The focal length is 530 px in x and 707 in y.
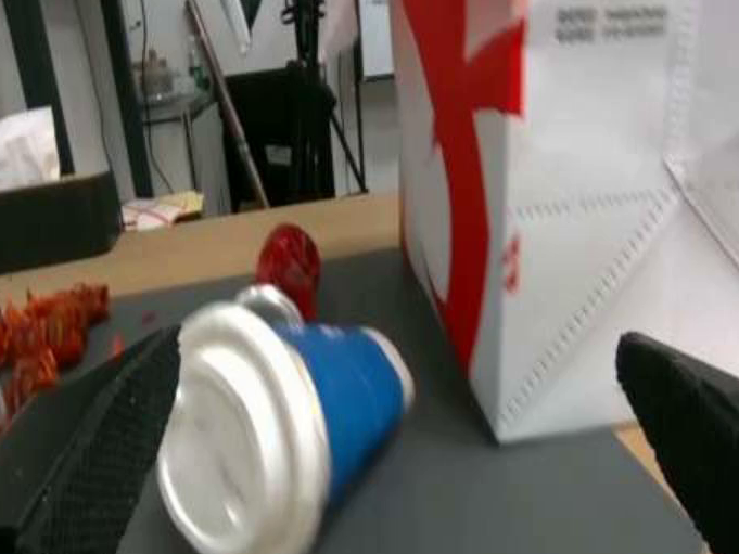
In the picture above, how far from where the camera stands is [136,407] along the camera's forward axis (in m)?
0.10

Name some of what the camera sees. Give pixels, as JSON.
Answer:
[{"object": "takeout bag", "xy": [633, 178]}, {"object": "red soda can", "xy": [289, 263]}, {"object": "blue-white paper cup", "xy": [285, 449]}]

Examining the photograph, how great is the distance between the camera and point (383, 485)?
8.70 inches

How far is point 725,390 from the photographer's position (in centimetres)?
9.4

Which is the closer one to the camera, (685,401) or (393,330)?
(685,401)

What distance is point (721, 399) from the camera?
93 millimetres

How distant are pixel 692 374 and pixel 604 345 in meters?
0.15

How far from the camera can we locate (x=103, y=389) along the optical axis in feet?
0.30

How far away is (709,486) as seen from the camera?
0.308 feet

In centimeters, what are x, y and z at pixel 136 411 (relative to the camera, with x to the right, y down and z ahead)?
(-4.4, 1.9, 9.7)

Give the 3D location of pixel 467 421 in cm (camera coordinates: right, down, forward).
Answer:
(4.7, 5.3, 25.4)

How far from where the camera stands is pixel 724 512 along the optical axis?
90 millimetres

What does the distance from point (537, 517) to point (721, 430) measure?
0.12m

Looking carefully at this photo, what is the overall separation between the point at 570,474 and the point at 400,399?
0.08 metres

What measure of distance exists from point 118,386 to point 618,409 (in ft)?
0.72

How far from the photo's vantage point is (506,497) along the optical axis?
8.35 inches

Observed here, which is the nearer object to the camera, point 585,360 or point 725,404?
point 725,404

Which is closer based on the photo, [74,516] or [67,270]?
[74,516]
